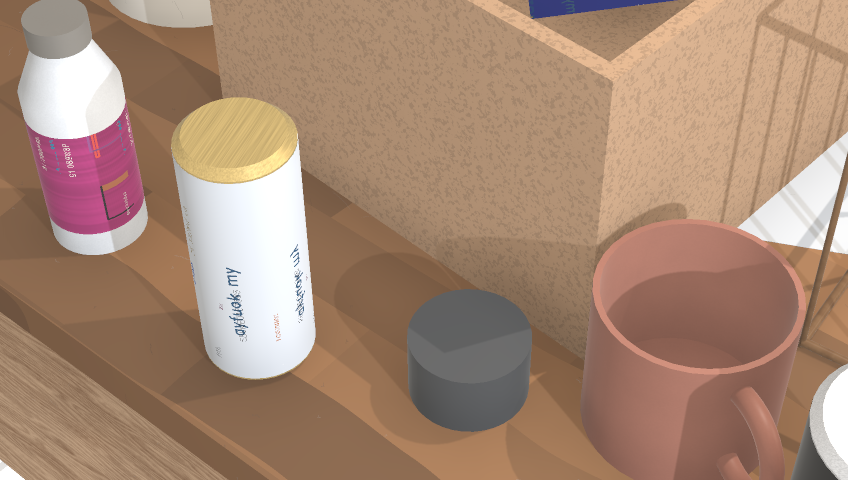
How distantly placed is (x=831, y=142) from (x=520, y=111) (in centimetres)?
24.8

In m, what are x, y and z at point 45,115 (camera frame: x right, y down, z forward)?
(-0.176, -0.058, 0.703)

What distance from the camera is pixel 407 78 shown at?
69.6 cm

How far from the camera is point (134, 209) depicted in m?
0.763

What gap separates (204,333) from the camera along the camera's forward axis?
27.66 inches

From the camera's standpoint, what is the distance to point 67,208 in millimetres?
746

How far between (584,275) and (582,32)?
25.3 centimetres

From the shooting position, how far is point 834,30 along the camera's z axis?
0.740m

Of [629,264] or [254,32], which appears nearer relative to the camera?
[629,264]

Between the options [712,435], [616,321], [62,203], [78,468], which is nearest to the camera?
[712,435]

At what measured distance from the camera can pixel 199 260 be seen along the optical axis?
658 mm

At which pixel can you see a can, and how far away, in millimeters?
(246,235), 636 millimeters

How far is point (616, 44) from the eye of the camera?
0.881m

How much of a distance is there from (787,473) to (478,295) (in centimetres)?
15.9

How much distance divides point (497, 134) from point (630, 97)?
7.7 centimetres

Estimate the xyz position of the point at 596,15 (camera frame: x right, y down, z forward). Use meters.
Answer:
(0.103, -0.134, 0.901)

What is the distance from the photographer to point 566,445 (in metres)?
0.680

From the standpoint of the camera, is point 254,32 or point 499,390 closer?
point 499,390
